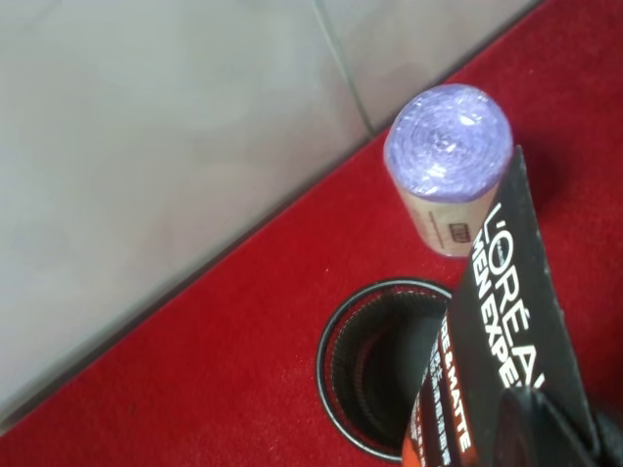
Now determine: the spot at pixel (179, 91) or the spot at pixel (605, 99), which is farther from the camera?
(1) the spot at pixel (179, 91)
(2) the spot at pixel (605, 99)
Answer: (2) the spot at pixel (605, 99)
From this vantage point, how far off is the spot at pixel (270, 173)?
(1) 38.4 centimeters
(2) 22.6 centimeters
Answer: (1) 38.4 centimeters
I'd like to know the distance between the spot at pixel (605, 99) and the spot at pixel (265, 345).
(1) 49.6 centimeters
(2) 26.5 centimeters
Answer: (2) 26.5 centimeters
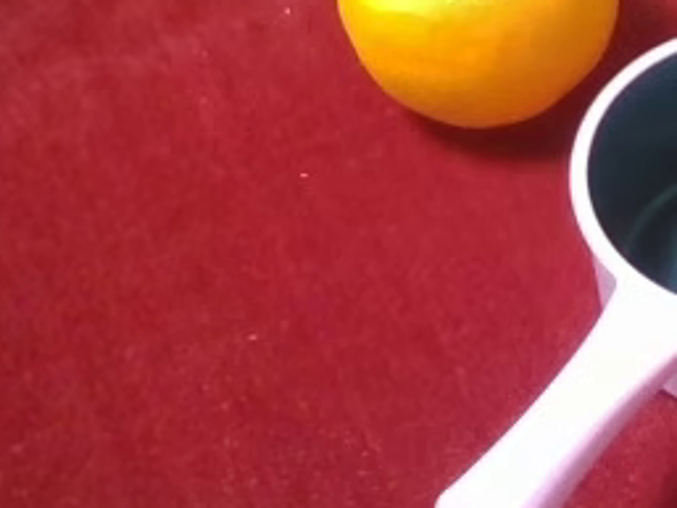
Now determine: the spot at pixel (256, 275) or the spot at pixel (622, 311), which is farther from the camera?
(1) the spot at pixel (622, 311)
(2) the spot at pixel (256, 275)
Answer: (2) the spot at pixel (256, 275)
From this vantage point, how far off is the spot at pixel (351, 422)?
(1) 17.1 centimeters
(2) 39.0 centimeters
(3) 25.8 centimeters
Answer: (2) 39.0 centimeters
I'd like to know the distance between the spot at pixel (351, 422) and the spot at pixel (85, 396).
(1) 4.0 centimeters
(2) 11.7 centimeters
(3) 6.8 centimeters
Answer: (3) 6.8 centimeters
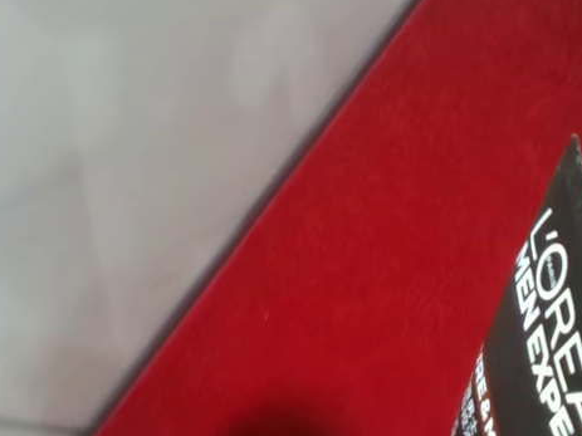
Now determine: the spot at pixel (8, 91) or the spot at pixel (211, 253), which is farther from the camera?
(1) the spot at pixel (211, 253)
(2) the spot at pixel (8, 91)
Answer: (1) the spot at pixel (211, 253)
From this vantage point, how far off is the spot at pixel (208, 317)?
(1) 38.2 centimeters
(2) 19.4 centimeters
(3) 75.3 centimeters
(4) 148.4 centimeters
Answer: (1) 38.2 centimeters
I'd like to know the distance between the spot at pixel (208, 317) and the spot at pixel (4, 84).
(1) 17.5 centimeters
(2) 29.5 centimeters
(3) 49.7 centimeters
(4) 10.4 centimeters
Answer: (1) 17.5 centimeters
